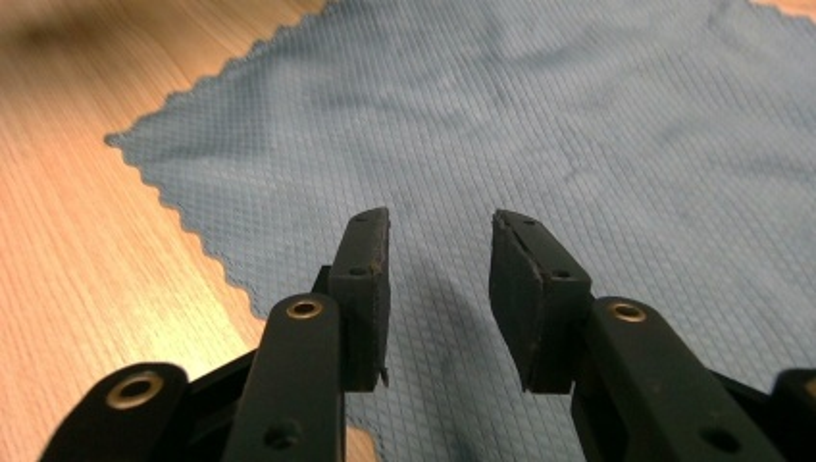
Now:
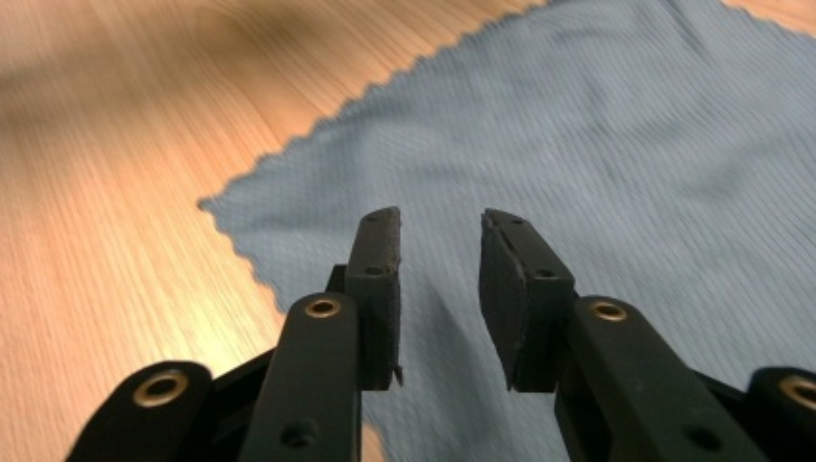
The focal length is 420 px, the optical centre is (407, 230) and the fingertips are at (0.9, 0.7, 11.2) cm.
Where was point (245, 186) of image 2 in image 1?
[153, 122]
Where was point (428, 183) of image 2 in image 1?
[332, 111]
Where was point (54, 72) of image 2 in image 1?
out of view
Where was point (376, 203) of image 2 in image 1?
[280, 130]
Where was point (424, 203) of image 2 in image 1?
[329, 128]
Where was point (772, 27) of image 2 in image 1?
out of view
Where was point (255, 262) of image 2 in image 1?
[162, 189]
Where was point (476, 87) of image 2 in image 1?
[382, 26]
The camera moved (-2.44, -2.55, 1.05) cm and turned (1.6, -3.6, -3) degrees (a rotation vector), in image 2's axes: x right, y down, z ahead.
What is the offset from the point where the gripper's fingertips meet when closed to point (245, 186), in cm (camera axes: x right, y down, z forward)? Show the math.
Match in image 1: (153, 122)
Lens distortion: small
Corrected for the turn = (153, 122) rotated by (-1.6, 3.6, 3) degrees = (195, 126)
Shift in y = 126 − 186 = -60 px
Pixels from centre = 126 − 230 = -104 px
Depth = (focal length × move down − pixels from centre × move ahead) / shift = (420 × (-2.55) − (-104) × 1.05) / (-60) = (-1071 − (-109.2)) / (-60) = -961.8 / (-60) = 16.0 cm
Right of the camera = (x − centre x) × depth / focal length = (245 − 407) × 16.0 / 420 = -6.2 cm
Down from the camera = (y − centre y) × depth / focal length = (186 − 230) × 16.0 / 420 = -1.7 cm
Offset = (right, down, depth) − fingertips = (-6.2, -1.7, 16.0) − (0.9, 0.7, 11.2) = (-7.1, -2.4, 4.8) cm
Is that point where the fingertips would close? no
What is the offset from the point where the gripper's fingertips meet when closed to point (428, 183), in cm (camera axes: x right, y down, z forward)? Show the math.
Match in image 1: (332, 111)
Lens distortion: small
Corrected for the turn = (332, 111) rotated by (-1.6, 3.6, 3) degrees = (365, 122)
Shift in x = 365 − 428 = -63 px
Pixels from centre = 365 − 407 = -42 px
Depth = (focal length × move right − pixels from centre × move ahead) / shift = (420 × (-2.44) − (-42) × 1.05) / (-63) = (-1024.8 − (-44.1)) / (-63) = -980.7 / (-63) = 15.6 cm
Right of the camera = (x − centre x) × depth / focal length = (428 − 407) × 15.6 / 420 = 0.8 cm
Down from the camera = (y − centre y) × depth / focal length = (183 − 230) × 15.6 / 420 = -1.7 cm
Offset = (right, down, depth) − fingertips = (0.8, -1.7, 15.6) − (0.9, 0.7, 11.2) = (-0.1, -2.4, 4.4) cm
Is that point where the fingertips would close? no
